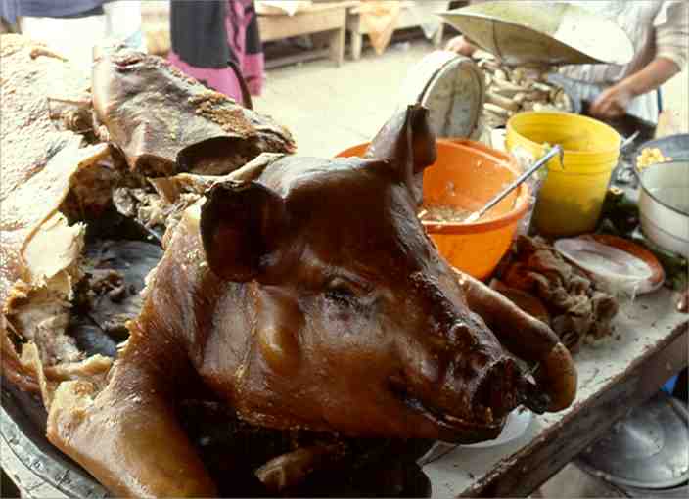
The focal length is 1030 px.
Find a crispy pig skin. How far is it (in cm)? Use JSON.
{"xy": [175, 118], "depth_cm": 141.2}
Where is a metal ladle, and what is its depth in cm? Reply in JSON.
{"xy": [517, 183], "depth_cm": 158.4}
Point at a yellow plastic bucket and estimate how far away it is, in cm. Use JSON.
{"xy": [577, 171], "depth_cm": 177.1}
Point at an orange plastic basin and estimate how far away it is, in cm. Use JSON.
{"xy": [471, 193], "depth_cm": 169.5}
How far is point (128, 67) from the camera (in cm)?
147.4
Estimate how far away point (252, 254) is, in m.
1.103
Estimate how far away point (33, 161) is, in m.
1.466
